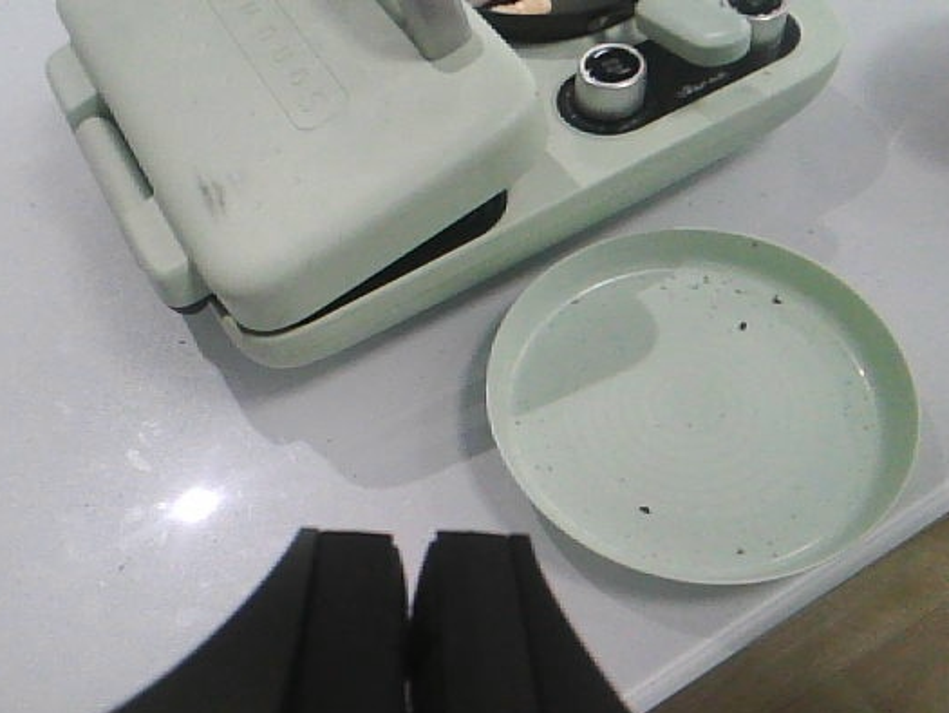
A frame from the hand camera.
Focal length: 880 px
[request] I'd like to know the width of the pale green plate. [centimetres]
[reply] 18.1 centimeters
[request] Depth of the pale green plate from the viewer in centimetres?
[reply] 40.9 centimeters
